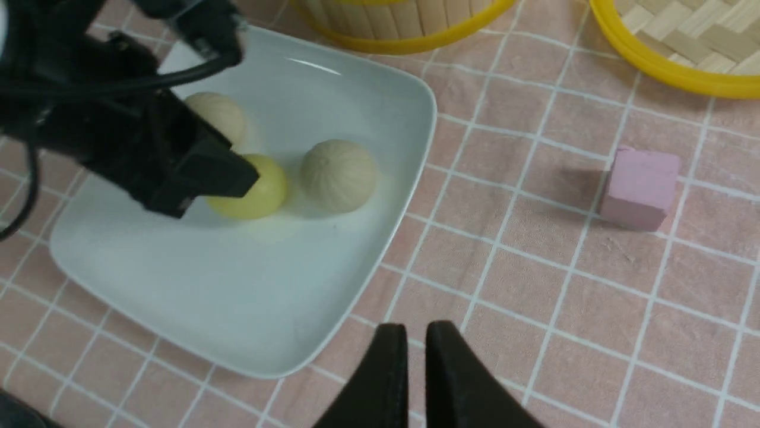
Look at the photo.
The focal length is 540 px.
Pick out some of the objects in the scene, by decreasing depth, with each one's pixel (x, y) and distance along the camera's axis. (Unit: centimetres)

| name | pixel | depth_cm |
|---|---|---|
| beige ball | [219, 110] | 38.7 |
| white plastic tray | [262, 298] | 36.7 |
| yellow woven basket | [706, 47] | 35.5 |
| beige ball | [341, 175] | 34.7 |
| pink cube | [640, 188] | 30.8 |

